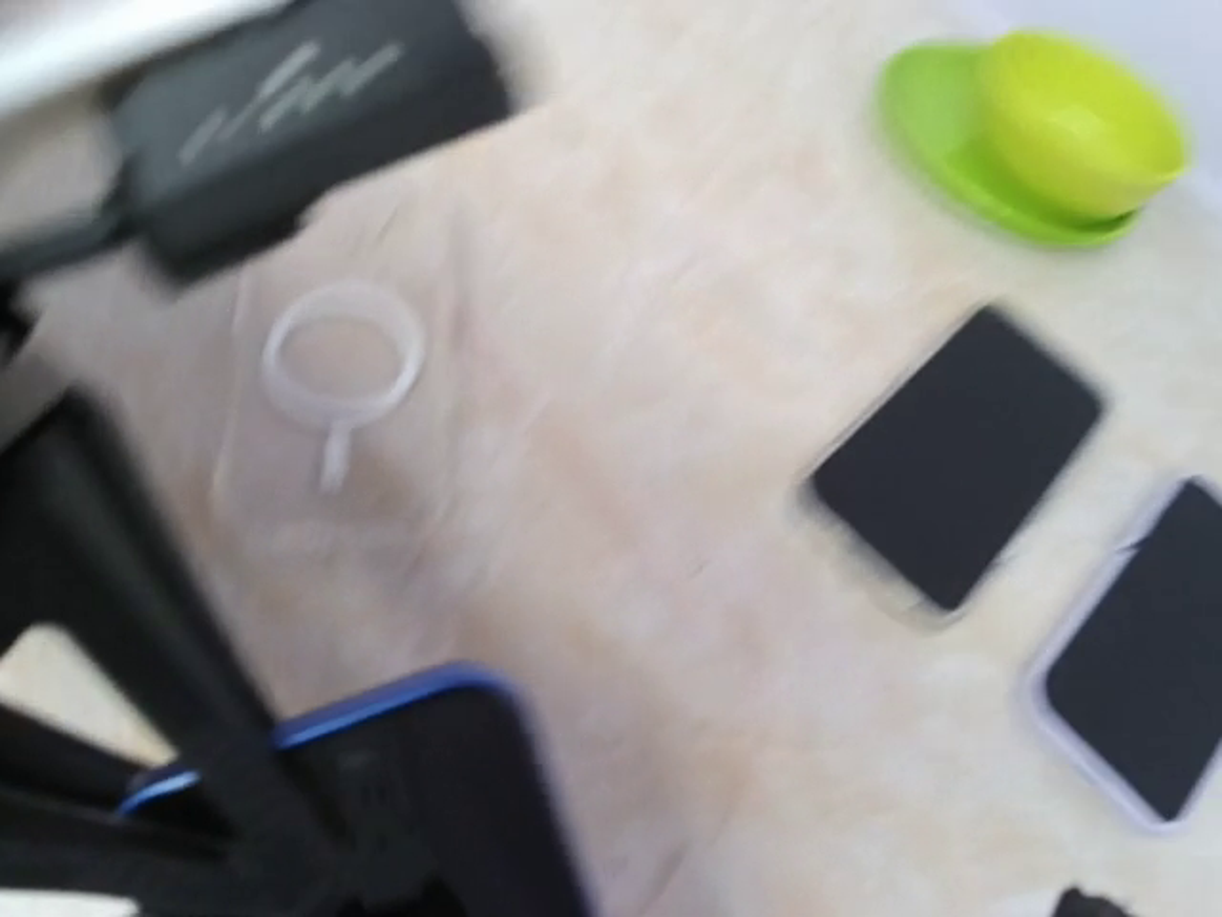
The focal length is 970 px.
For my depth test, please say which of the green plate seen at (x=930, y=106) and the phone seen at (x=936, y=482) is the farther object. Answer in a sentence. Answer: Depth comparison of the green plate seen at (x=930, y=106) and the phone seen at (x=936, y=482): the farther is the green plate.
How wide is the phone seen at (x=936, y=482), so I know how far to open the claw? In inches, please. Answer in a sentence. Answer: The phone seen at (x=936, y=482) is roughly 2.7 inches across.
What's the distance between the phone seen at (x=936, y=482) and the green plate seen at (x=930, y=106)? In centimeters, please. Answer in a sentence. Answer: The distance separating the phone seen at (x=936, y=482) and the green plate seen at (x=930, y=106) is roughly 23.5 centimeters.
